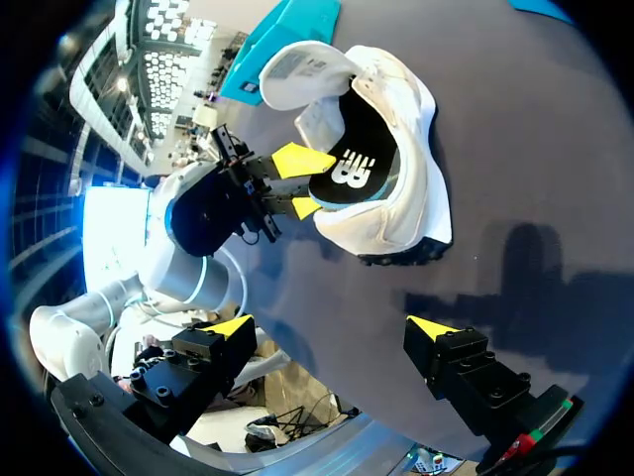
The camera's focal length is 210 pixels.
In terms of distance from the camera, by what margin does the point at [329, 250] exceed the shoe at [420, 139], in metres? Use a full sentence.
Along the viewing axis, the point at [329, 250] lies beyond the shoe at [420, 139] by 0.155 metres.
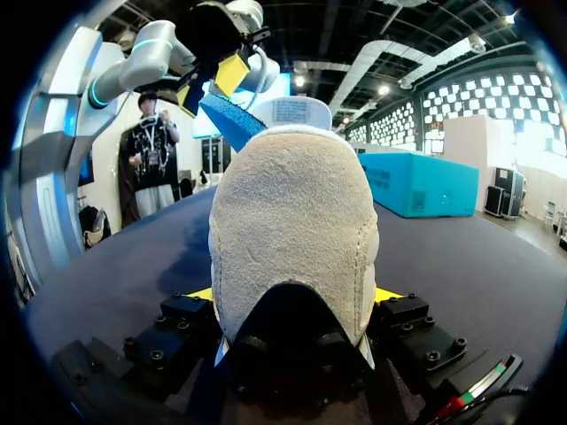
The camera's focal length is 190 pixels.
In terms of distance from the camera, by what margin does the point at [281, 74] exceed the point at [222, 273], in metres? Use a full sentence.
Along the viewing axis, the point at [281, 74] lies beyond the point at [222, 273] by 1.395 metres.
